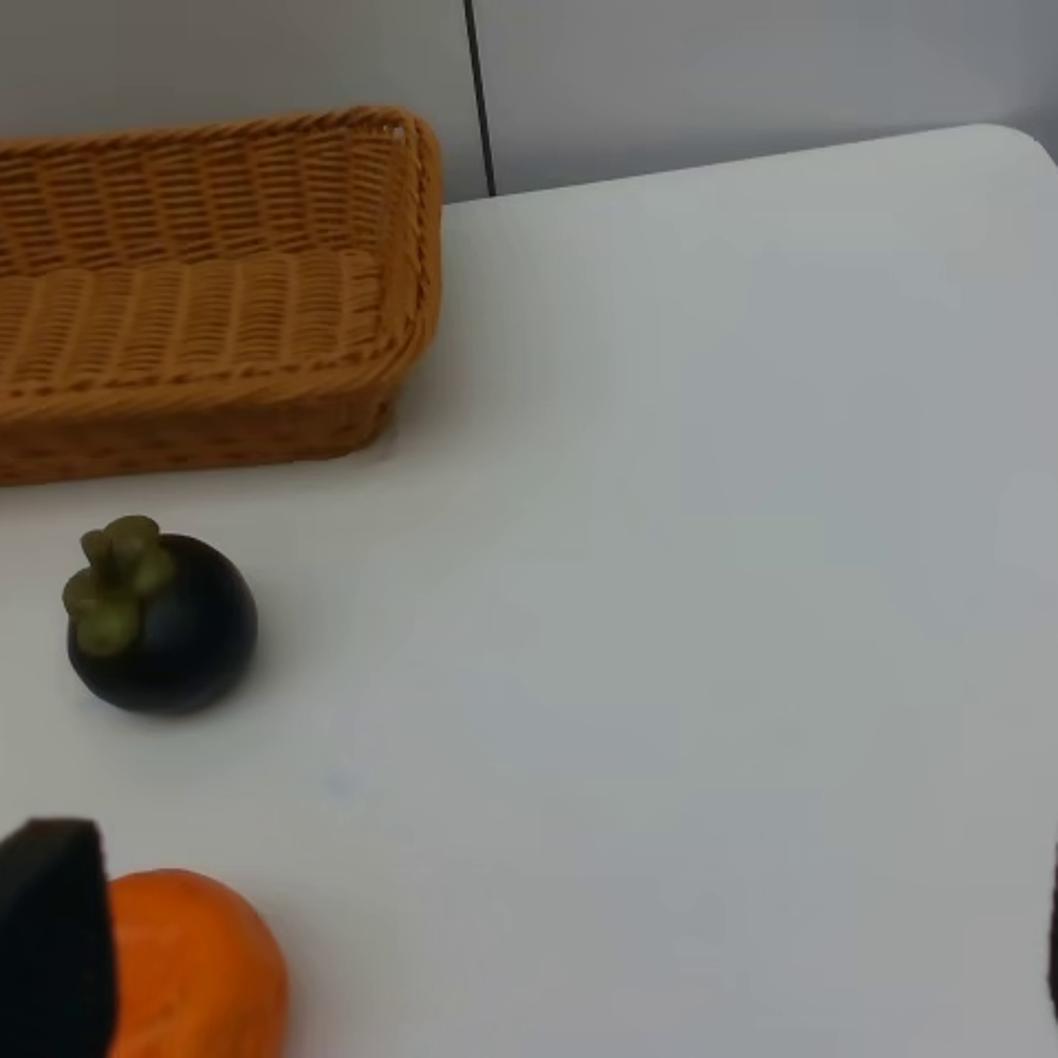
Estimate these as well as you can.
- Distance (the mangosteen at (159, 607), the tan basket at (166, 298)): 0.249 metres.
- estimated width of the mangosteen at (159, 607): 0.066 metres.
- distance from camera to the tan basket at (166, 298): 0.643 metres.
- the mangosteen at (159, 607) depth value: 0.443 metres.
